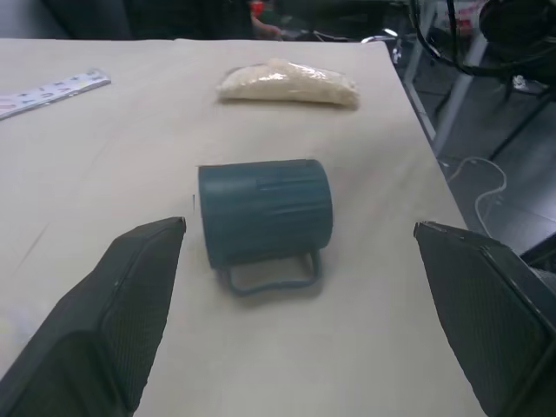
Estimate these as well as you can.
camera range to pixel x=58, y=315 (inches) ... 2.3
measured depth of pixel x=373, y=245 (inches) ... 11.6
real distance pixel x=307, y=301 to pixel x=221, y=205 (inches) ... 3.8
